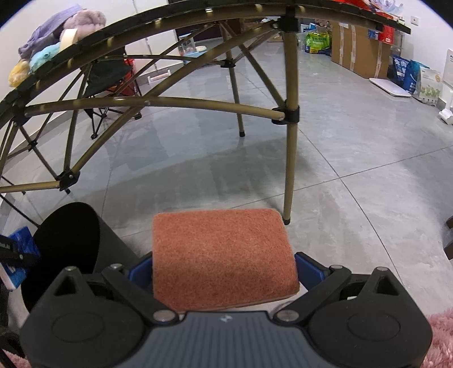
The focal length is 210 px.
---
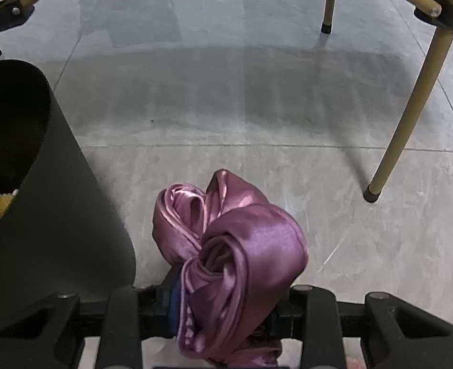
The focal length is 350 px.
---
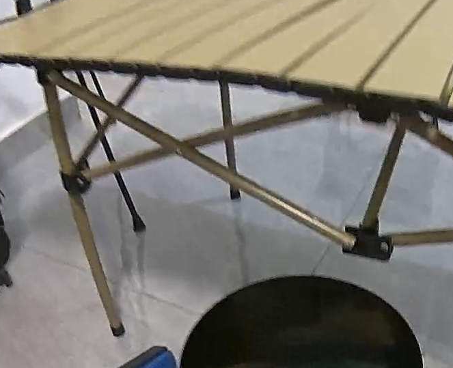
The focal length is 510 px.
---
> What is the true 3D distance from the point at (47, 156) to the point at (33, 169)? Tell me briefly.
The distance is about 7.1 centimeters.
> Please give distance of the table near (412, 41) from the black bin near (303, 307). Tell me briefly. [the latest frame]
29.0 centimeters or so.
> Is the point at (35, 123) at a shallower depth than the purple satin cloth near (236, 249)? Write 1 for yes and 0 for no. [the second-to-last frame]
0
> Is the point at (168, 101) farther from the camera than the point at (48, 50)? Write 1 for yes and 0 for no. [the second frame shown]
0
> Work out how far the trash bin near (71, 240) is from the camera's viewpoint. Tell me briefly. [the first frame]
The depth is 33.9 centimeters.
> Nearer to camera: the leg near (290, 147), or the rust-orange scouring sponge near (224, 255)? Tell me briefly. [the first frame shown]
Going with the rust-orange scouring sponge.
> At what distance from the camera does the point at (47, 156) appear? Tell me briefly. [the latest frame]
I'd say 141.2 centimeters.
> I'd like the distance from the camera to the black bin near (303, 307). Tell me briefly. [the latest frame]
About 51.7 centimeters from the camera.
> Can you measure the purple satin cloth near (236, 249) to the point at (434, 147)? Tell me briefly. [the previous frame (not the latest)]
Around 57.2 centimeters.
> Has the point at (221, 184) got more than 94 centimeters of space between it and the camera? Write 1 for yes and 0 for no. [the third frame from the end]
0
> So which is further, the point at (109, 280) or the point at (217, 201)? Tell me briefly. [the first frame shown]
It's the point at (217, 201).
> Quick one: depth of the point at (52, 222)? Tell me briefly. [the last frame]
Approximately 112.4 centimeters.
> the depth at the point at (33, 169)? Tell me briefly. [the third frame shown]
The camera is 135.5 centimeters from the point at (33, 169).
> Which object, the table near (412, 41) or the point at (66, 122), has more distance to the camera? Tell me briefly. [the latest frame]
That's the point at (66, 122).
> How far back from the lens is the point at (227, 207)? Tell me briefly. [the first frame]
About 58.8 centimeters.
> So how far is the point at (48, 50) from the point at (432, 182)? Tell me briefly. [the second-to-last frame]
Around 84.7 centimeters, point to point.
